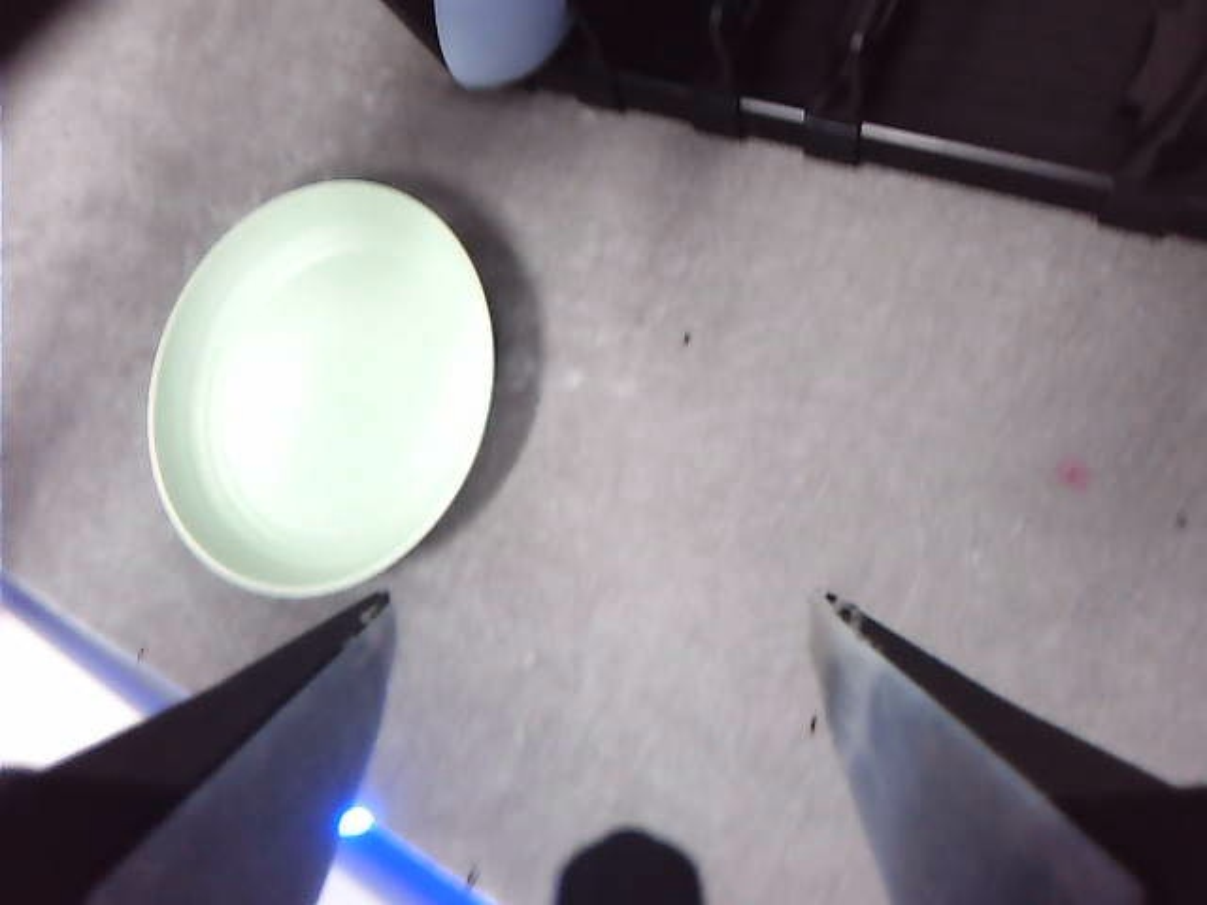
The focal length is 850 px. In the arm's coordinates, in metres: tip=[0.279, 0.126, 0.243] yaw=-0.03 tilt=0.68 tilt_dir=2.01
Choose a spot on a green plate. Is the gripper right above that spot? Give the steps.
Green plate: at (325, 368)
Spot straight below the gripper: (815, 649)
Gap right in the picture ≈ -0.241 m
Gap up in the picture ≈ 0.138 m
Picture right, in the arm's axes = (cos(yaw), sin(yaw)) = (cos(-0.03), sin(-0.03)) = (1.000, -0.030)
Picture up, in the arm's axes = (-sin(yaw), cos(yaw)) = (0.030, 1.000)
Move = gap right · picture right + gap up · picture up = -0.241 · (1.000, -0.030) + 0.138 · (0.030, 1.000) = (-0.237, 0.145) m
New position = tip + move = (0.279, 0.126) + (-0.237, 0.145) = (0.042, 0.271) m
Length of the move = √((-0.237)² + 0.145²) = 0.278 m
Lined up (within 0.02 m)? 0.278 ≥ 0.02, so no
